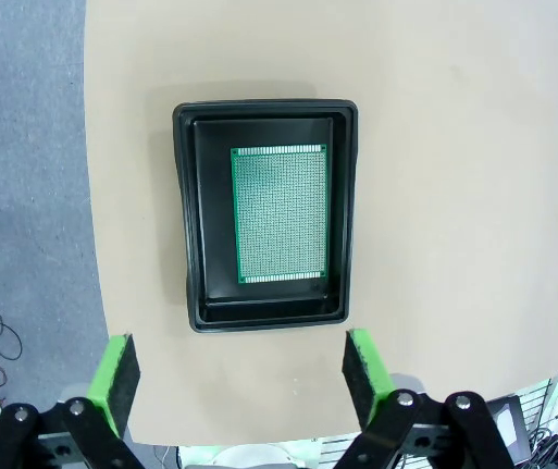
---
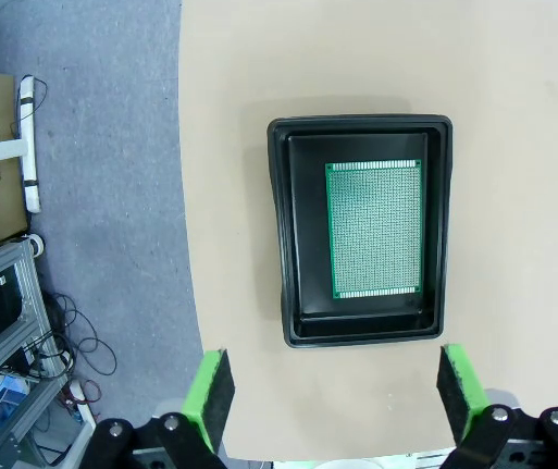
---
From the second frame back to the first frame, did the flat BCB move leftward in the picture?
yes

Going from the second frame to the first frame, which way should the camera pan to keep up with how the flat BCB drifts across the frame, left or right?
left

